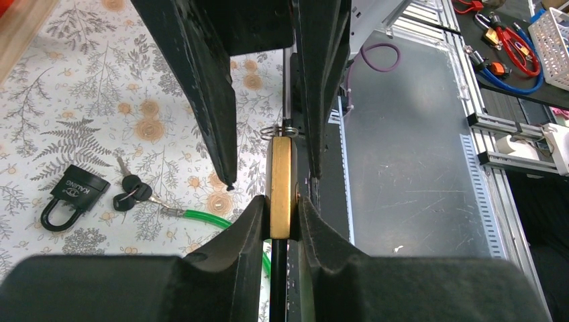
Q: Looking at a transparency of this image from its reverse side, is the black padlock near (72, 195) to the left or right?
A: Right
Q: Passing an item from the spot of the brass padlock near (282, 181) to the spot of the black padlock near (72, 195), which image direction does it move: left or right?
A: Left
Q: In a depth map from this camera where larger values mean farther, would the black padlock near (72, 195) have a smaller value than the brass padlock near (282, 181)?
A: No
